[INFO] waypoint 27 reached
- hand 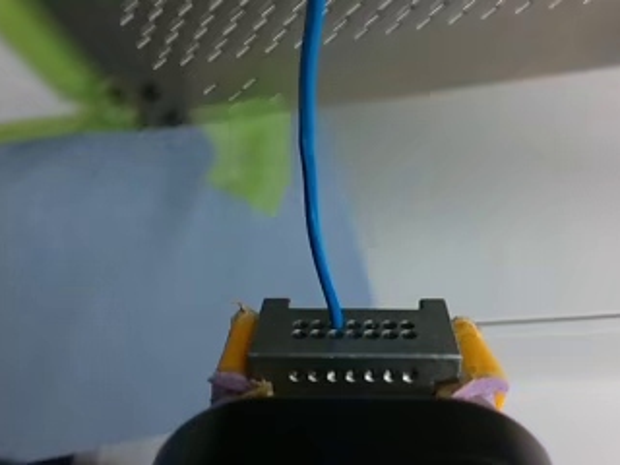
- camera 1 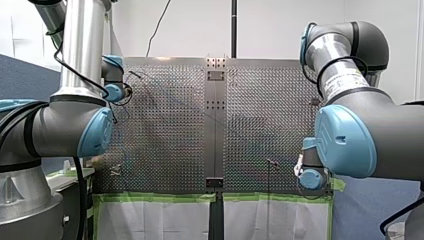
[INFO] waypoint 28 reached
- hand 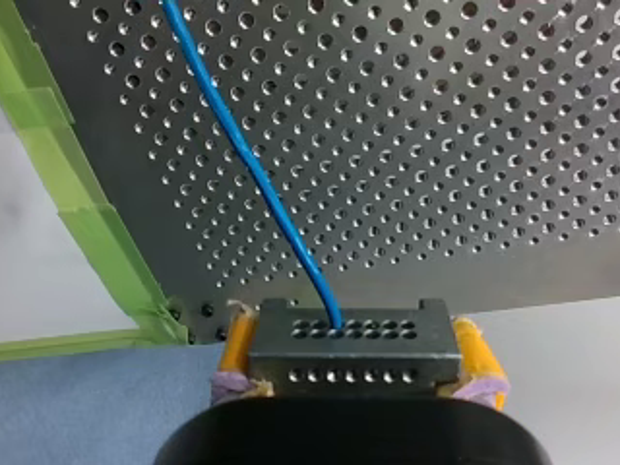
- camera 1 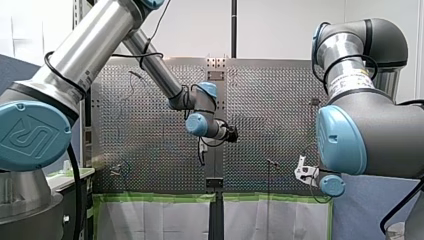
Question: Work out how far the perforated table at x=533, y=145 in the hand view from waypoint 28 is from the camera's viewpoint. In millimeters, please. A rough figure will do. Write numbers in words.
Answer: Three hundred sixty-four millimetres

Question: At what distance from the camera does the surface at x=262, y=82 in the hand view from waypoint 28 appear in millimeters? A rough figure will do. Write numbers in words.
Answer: Three hundred fifty-four millimetres

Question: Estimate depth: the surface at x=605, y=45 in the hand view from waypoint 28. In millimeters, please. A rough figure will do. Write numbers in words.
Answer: Three hundred nineteen millimetres

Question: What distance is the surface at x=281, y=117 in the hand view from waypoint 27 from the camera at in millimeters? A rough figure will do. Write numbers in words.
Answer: Four hundred fifty-two millimetres

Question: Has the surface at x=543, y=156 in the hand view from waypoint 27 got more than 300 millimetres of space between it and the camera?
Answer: Yes

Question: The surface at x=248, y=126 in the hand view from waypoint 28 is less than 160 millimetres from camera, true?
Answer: No

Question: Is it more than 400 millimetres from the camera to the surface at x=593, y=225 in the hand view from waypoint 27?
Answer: Yes

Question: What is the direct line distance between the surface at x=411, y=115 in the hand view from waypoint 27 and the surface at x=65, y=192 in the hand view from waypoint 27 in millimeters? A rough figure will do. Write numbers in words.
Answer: Four hundred eighteen millimetres

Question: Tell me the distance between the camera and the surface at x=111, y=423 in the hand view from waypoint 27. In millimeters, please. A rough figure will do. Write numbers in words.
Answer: Eight hundred fifty-two millimetres

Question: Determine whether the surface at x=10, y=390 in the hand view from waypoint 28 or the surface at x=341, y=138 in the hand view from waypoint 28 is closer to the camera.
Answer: The surface at x=341, y=138 in the hand view from waypoint 28

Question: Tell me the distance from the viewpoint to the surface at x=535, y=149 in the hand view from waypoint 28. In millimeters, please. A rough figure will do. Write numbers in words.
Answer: Three hundred sixty-three millimetres

